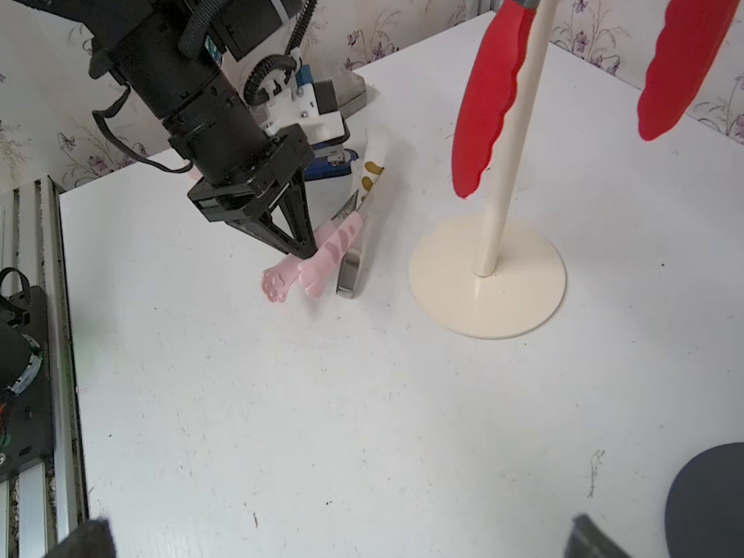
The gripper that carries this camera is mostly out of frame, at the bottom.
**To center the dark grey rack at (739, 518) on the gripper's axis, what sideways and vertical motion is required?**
255 mm right / 157 mm down

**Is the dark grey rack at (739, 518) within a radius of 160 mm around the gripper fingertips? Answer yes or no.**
No

